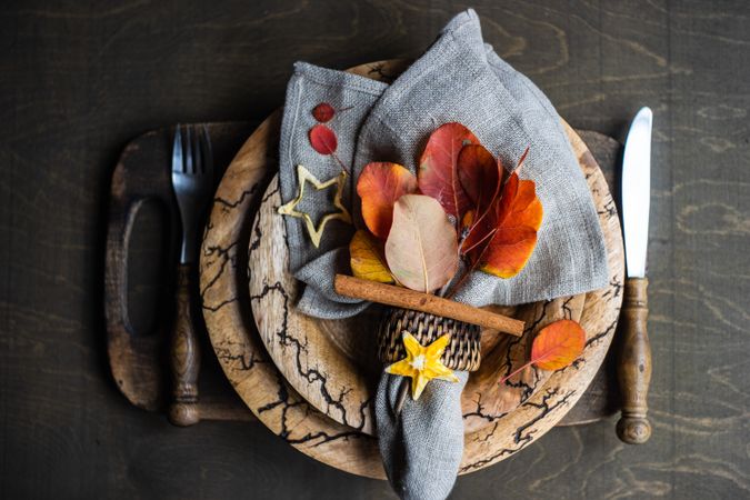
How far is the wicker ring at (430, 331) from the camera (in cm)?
57.1
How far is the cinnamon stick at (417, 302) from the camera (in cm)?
57.0
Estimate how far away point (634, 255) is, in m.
0.653
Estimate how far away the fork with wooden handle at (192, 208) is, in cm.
69.4
